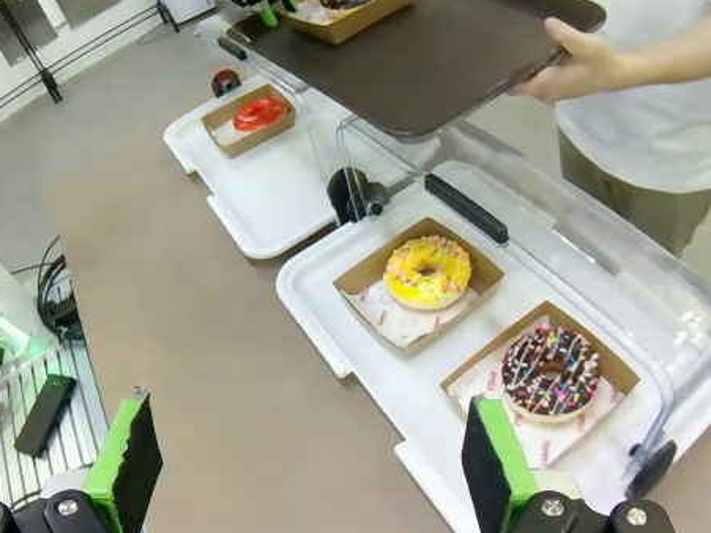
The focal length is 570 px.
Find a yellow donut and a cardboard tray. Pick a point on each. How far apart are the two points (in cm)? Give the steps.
Yellow donut: at (428, 275), depth ≈ 60.2 cm
Cardboard tray: at (364, 275), depth ≈ 64.5 cm
Offset across the image ≈ 6.3 cm
Depth offset = 64.5 - 60.2 = 4.3 cm
Straight-line distance = sqrt(offset across the image^2 + depth offset^2) = sqrt(6.3^2 + 4.3^2) = 7.6 cm
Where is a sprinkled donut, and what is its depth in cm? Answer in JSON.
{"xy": [550, 366], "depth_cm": 47.2}
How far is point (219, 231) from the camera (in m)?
0.819
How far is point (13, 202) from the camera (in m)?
2.982
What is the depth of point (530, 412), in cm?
45.9
